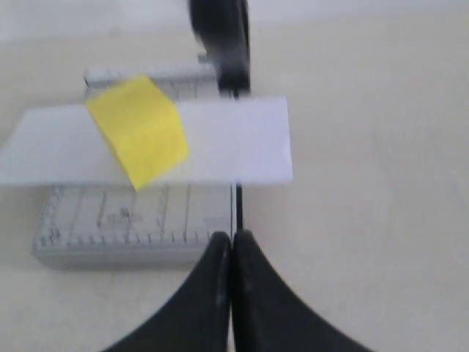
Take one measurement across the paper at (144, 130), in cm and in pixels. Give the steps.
Physical size ≈ 9.0 cm
Edge pixels: (119, 84), (166, 170)
Apparent size = sqrt((166 - 119)^2 + (170 - 84)^2) = 98 px
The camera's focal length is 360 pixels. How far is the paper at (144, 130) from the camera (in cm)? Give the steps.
Distance = focal length * physical size / apparent size = 360 * 9.0 / 98 = 33.1 cm
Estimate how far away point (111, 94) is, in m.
0.329
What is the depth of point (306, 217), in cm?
34.9
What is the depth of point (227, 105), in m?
0.396
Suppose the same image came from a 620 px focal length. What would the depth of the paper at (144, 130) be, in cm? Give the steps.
Distance = focal length * physical size / apparent size = 620 * 9.0 / 98 = 56.9 cm
